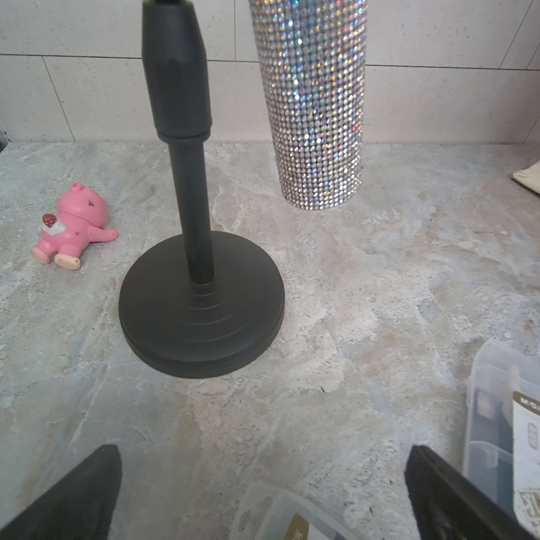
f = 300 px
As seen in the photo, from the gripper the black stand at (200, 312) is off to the left.
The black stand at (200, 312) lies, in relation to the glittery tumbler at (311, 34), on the left side of it in the image.
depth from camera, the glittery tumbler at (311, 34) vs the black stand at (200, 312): closer
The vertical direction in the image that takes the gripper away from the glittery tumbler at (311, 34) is down.
